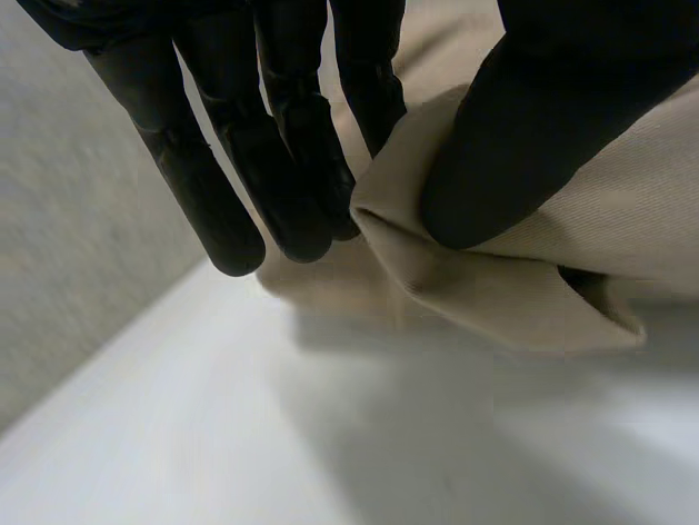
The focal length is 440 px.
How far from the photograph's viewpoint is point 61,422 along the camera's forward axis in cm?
44.2

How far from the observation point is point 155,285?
586 millimetres

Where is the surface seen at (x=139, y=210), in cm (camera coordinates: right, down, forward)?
(-27.1, -6.7, 56.2)

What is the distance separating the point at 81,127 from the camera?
1.692 ft

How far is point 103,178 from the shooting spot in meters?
0.54

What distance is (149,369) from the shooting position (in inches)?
16.35

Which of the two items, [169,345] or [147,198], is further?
[147,198]

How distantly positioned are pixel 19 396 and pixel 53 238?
0.660 feet

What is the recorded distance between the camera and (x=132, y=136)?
543 millimetres

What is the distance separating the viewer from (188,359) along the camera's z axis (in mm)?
386

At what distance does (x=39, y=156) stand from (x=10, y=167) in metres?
0.03

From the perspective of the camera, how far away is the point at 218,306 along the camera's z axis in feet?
1.47

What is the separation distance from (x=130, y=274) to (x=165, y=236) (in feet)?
0.21

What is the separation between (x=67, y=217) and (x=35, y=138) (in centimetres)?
9.3

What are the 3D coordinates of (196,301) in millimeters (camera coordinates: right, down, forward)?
(-175, 45, 498)

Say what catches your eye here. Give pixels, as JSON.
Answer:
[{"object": "tan cloth", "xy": [530, 285]}]
